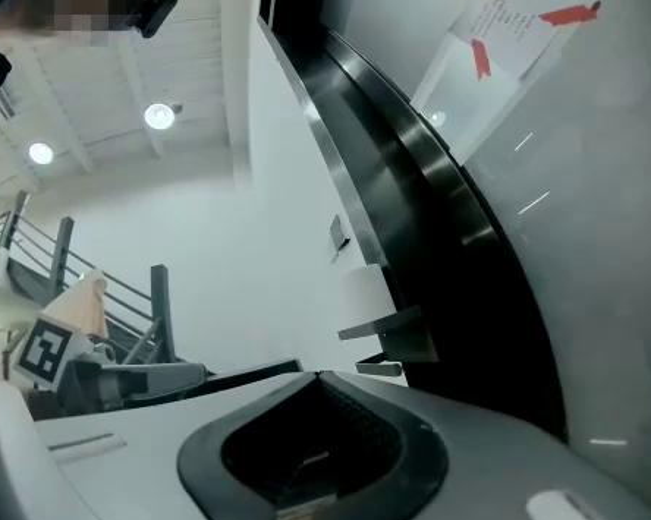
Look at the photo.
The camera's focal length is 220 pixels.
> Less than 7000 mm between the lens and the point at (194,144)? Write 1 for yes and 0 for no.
1
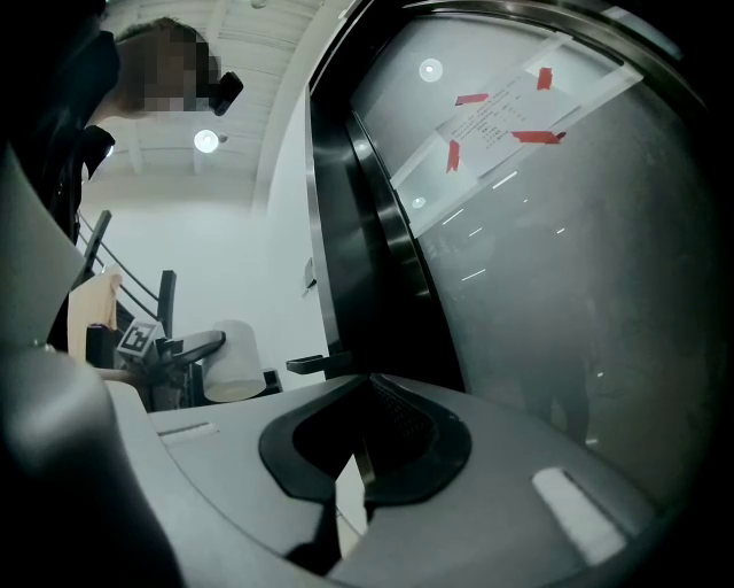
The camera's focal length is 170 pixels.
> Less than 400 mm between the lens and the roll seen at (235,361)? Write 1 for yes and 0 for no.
1
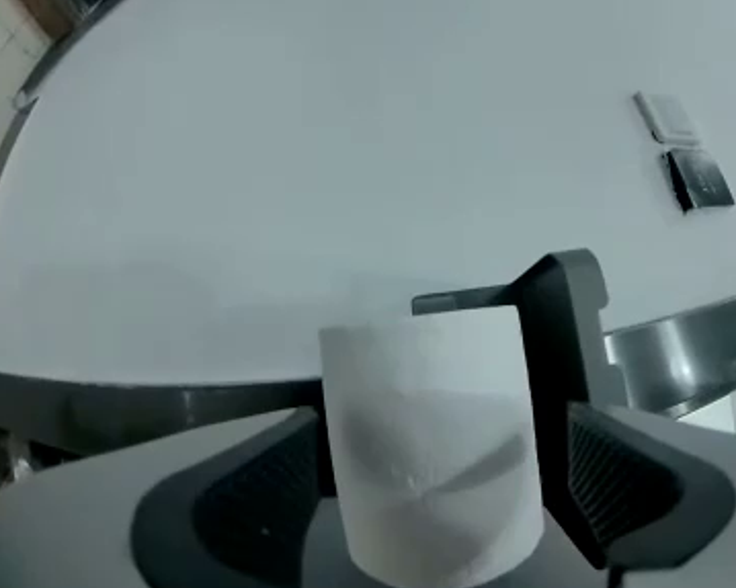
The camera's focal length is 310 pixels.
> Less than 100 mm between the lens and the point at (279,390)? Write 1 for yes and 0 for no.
0
